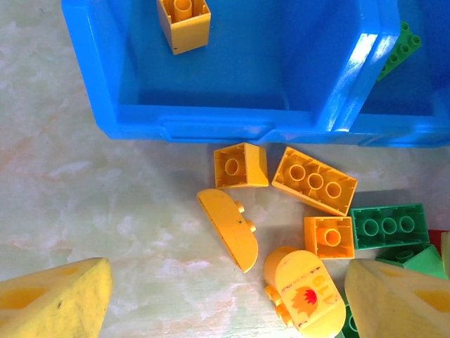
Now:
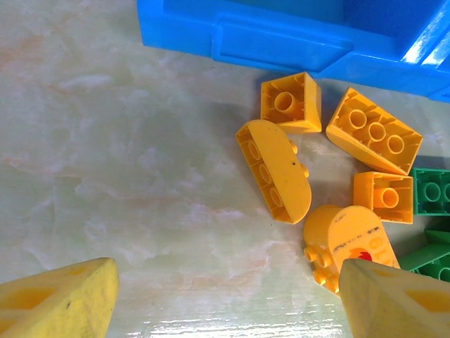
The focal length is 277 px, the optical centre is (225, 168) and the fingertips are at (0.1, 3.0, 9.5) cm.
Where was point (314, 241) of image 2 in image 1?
[271, 282]
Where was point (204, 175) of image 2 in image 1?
[173, 234]
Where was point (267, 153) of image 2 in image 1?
[216, 216]
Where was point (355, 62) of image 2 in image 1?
[281, 133]
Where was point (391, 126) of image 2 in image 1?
[329, 174]
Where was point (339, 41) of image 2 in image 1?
[263, 122]
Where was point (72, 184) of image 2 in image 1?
[64, 255]
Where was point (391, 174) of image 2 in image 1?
[331, 217]
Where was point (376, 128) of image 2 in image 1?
[315, 178]
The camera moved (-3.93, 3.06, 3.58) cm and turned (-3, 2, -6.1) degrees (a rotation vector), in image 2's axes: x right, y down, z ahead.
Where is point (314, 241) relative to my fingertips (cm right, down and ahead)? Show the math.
Match in image 1: (271, 282)
Lens distortion: small
Without the rotation = (271, 282) rotated by (3, -2, 6.1) degrees = (249, 269)
Disparity in x = 249 − 314 = -65 px
Pixels from centre = 249 − 225 = 24 px
Depth = (focal length × move right − pixels from centre × move ahead) / disparity = (277 × (-3.93) − 24 × 3.58) / (-65) = (-1088.61 − 85.92) / (-65) = -1174.53 / (-65) = 18.1 cm
Right of the camera = (x − centre x) × depth / focal length = (314 − 225) × 18.1 / 277 = 5.8 cm
Down from the camera = (y − centre y) × depth / focal length = (241 − 168) × 18.1 / 277 = 4.8 cm
Offset = (right, down, depth) − fingertips = (5.8, 4.8, 18.1) − (0.1, 3.0, 9.5) = (5.7, 1.8, 8.6) cm
Would the fingertips close on that exact spot? no
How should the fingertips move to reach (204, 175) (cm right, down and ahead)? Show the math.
Match in image 1: (173, 234)
Lens distortion: small
Without the rotation = (173, 234) rotated by (3, -2, 6.1) degrees = (158, 213)
Disparity in x = 158 − 204 = -46 px
Pixels from centre = 158 − 225 = -67 px
Depth = (focal length × move right − pixels from centre × move ahead) / disparity = (277 × (-3.93) − (-67) × 3.58) / (-46) = (-1088.61 − (-239.86)) / (-46) = -848.75 / (-46) = 18.5 cm
Right of the camera = (x − centre x) × depth / focal length = (204 − 225) × 18.5 / 277 = -1.4 cm
Down from the camera = (y − centre y) × depth / focal length = (175 − 168) × 18.5 / 277 = 0.5 cm
Offset = (right, down, depth) − fingertips = (-1.4, 0.5, 18.5) − (0.1, 3.0, 9.5) = (-1.5, -2.5, 9.0) cm
Would the fingertips close on that exact spot? no
